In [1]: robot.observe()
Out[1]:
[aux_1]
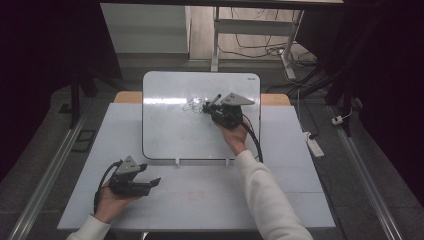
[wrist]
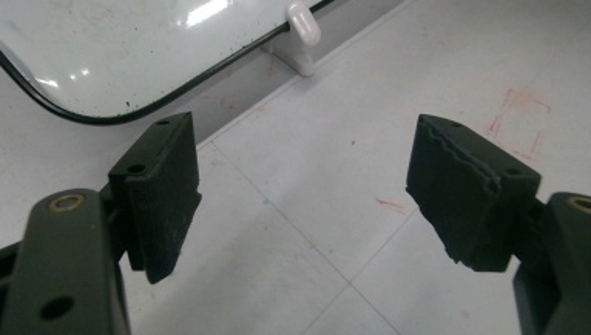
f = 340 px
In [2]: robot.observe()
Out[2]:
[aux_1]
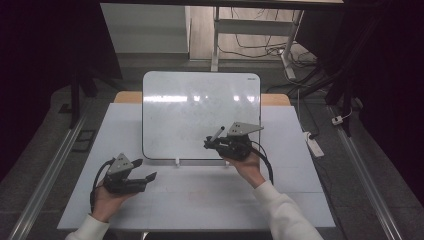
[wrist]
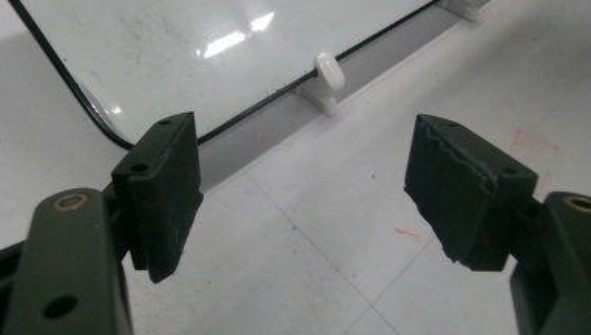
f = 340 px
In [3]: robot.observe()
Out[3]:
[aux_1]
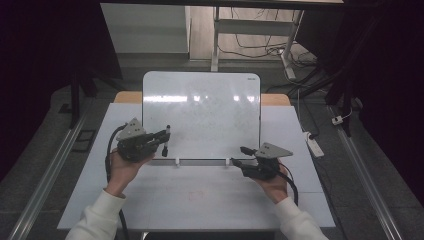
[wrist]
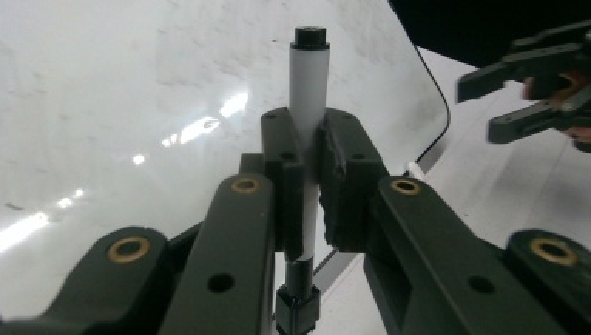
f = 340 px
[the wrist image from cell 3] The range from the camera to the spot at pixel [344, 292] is 25.9 cm.
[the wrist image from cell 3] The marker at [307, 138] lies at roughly 10.5 cm from the camera.
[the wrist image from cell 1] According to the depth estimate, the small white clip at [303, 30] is 16.5 cm from the camera.
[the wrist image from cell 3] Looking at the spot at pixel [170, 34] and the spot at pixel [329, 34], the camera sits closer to the spot at pixel [170, 34].
